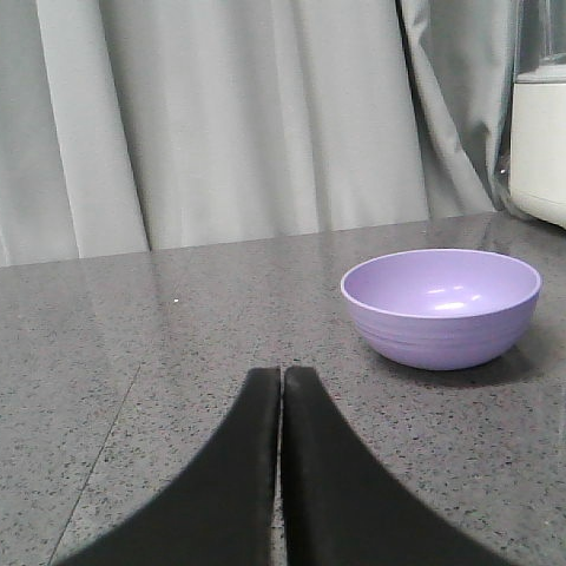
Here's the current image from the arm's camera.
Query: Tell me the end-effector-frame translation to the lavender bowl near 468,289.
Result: Right: 156 mm, then down: 121 mm, then forward: 332 mm
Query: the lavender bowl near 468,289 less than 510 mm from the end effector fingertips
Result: Yes
